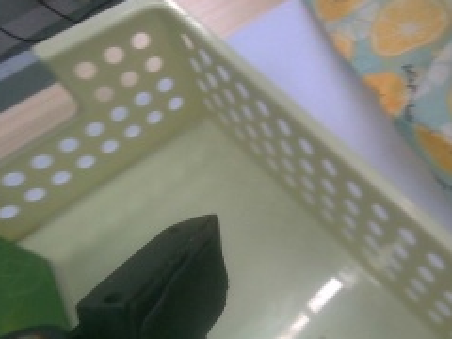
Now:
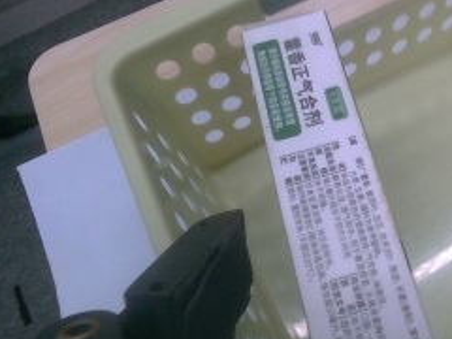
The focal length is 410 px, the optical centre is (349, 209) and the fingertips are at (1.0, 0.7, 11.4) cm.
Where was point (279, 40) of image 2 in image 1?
out of view
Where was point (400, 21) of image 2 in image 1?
[67, 144]
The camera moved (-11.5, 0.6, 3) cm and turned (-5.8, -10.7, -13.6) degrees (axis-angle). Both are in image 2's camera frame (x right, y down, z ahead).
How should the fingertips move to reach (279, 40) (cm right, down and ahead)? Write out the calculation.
In image 1: out of view, so can't triangulate
Estimated depth: about 12.6 cm
Right of the camera = (x - centre x) * depth / focal length = (279 - 349) * 12.6 / 410 = -2.2 cm
Down from the camera = (y - centre y) * depth / focal length = (40 - 209) * 12.6 / 410 = -5.2 cm
From the fingertips = (right, down, depth) - fingertips = (-2.2, -5.2, 12.6) - (1.0, 0.7, 11.4) = (-3.2, -5.9, 1.2) cm
If I closed now, would that point be between the fingertips? no
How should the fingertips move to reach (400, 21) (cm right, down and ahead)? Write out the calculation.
In image 1: (67, 144)
Lens distortion: small
With the camera's turn undone = (67, 144) rotated by (5.8, 10.7, 13.6) degrees = (187, 57)
Parallax in x = 187 - 400 = -213 px
Pixels from centre = 187 - 349 = -162 px
Depth = (focal length * move right - pixels from centre * move ahead) / parallax = (410 * (-11.5) - (-162) * 3) / (-213) = (-4715 - (-486)) / (-213) = -4229 / (-213) = 19.9 cm
Right of the camera = (x - centre x) * depth / focal length = (400 - 349) * 19.9 / 410 = 2.5 cm
Down from the camera = (y - centre y) * depth / focal length = (21 - 209) * 19.9 / 410 = -9.1 cm
From the fingertips = (right, down, depth) - fingertips = (2.5, -9.1, 19.9) - (1.0, 0.7, 11.4) = (1.5, -9.8, 8.5) cm
If I closed now, would that point be between the fingertips? no
